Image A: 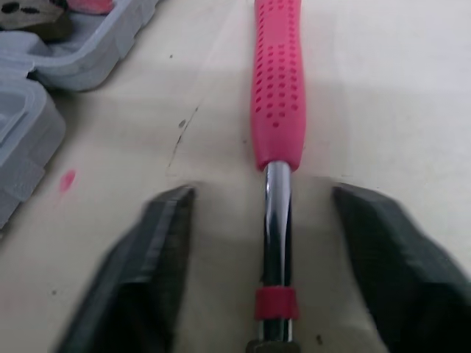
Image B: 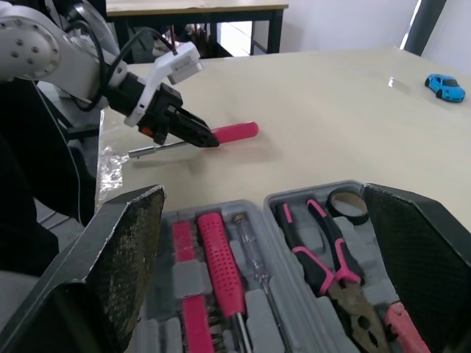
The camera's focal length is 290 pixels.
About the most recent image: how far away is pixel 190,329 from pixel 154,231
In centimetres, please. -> 13.8
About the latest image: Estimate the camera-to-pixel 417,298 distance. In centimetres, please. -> 7.1
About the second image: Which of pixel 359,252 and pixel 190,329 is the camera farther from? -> pixel 359,252
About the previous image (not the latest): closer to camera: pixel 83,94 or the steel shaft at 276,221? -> steel shaft at 276,221
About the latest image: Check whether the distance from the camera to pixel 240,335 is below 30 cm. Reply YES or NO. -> YES.
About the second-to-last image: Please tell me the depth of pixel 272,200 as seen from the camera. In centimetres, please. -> 9.5
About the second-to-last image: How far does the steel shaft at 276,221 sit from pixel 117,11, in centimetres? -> 11.6
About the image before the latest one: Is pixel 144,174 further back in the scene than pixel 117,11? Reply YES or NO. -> NO.
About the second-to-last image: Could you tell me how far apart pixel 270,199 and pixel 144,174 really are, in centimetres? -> 4.8
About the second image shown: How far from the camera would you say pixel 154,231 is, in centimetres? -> 9.0
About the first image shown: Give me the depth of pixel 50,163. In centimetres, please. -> 11.1
